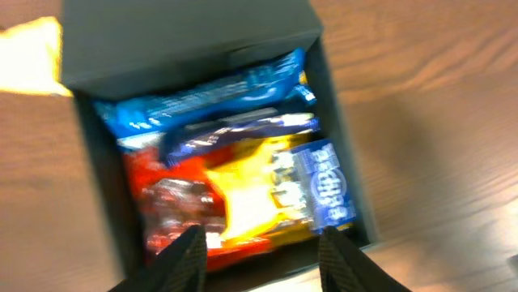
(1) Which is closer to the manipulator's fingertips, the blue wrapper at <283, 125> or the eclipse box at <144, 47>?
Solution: the blue wrapper
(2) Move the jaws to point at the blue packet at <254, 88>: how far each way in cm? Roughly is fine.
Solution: 0 cm left / 2 cm up
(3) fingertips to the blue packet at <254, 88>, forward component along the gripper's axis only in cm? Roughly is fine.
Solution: 15 cm
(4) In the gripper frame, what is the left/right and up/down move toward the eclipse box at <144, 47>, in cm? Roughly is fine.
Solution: 9 cm left / 5 cm up
